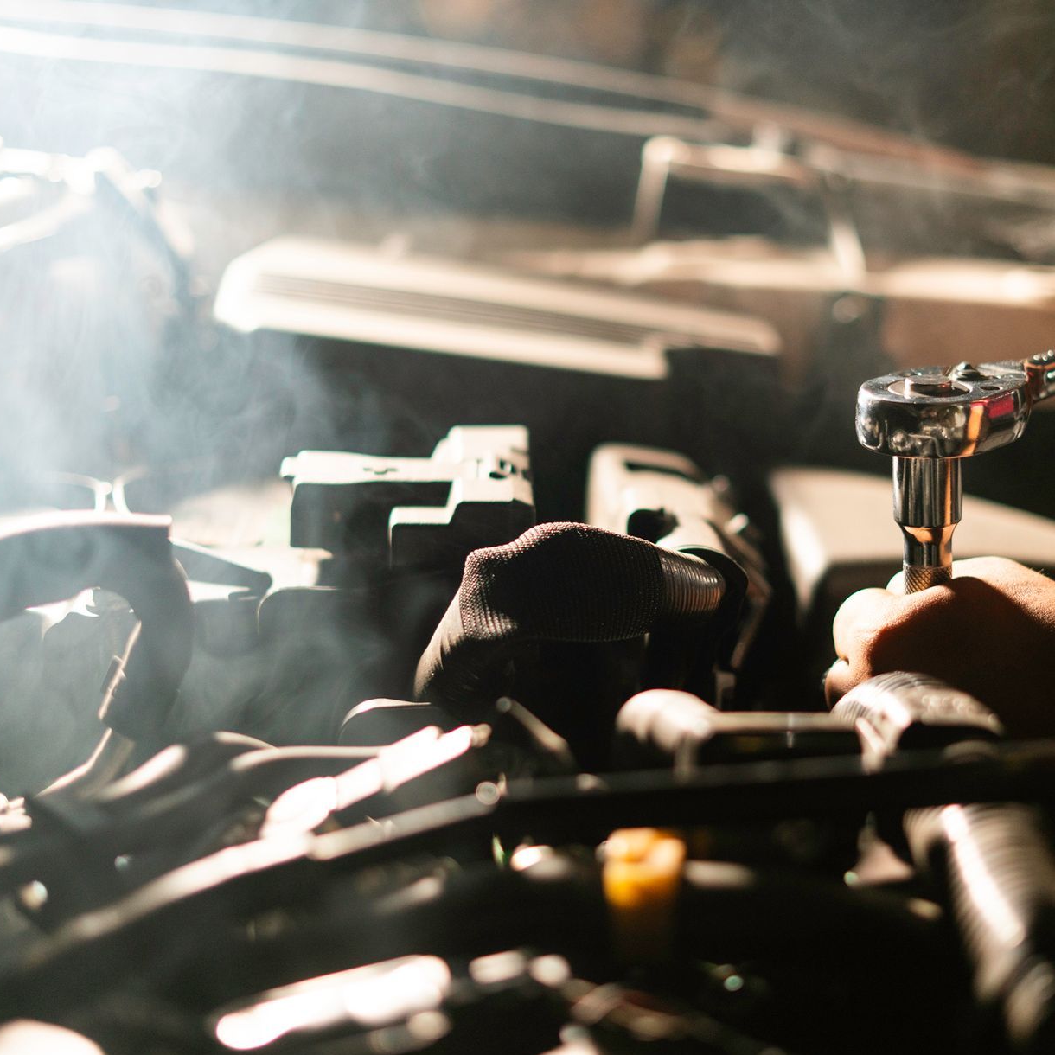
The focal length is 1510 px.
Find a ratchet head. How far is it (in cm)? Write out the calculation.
Pixel: (944, 409)
Edges: (854, 422), (1034, 397)
Span in pixels = sqrt((1034 - 854)^2 + (422 - 397)^2) = 182 px
Physical span ≈ 6.0 cm
Distance = focal length * physical span / span in pixels = 1510 * 6.0 / 182 = 49.8 cm
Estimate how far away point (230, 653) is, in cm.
55.9
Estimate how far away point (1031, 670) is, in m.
0.462
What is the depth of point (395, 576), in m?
0.548
